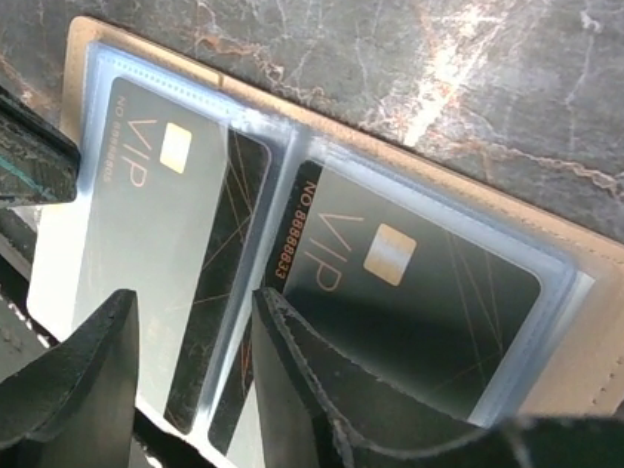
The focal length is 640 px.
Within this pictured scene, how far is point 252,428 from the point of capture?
0.529 ft

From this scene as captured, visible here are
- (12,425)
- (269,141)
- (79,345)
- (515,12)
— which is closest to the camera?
(12,425)

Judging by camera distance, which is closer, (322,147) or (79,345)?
(79,345)

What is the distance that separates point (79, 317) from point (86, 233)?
29mm

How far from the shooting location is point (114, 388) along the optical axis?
99 millimetres

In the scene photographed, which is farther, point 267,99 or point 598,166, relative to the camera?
point 267,99

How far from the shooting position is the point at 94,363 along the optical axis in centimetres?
9.2

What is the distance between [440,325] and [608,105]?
49 mm

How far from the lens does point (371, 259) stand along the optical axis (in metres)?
0.136

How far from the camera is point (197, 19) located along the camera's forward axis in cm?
15.6

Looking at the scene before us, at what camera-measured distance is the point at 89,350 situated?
0.098 meters

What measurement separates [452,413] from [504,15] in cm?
7.6

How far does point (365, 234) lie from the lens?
0.446 feet

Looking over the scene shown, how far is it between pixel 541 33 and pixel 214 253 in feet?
0.275

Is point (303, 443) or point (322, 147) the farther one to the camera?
point (322, 147)

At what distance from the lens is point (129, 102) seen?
0.527 feet

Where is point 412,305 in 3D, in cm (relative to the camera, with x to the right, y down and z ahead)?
(1.9, 1.4, 13.3)

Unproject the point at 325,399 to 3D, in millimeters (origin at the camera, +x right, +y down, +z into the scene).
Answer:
(1, 21, 85)

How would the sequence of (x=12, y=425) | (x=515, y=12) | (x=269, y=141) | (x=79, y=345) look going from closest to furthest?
(x=12, y=425)
(x=79, y=345)
(x=515, y=12)
(x=269, y=141)

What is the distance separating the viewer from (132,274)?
0.173 meters

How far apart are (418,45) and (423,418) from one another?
0.256ft

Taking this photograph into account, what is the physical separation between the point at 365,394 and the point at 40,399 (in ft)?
0.138

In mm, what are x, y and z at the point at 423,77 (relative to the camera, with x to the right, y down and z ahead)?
(21, -31, 131)
